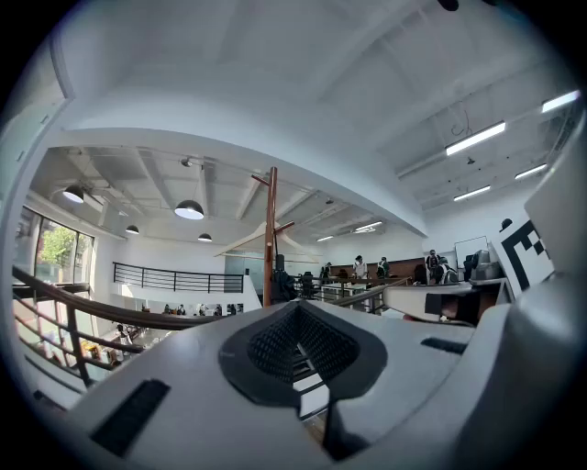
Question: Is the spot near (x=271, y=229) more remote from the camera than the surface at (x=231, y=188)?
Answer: No

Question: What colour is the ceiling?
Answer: The ceiling is white.

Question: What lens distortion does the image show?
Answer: Strong fisheye distortion with dark corners

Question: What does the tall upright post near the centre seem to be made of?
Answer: Wood

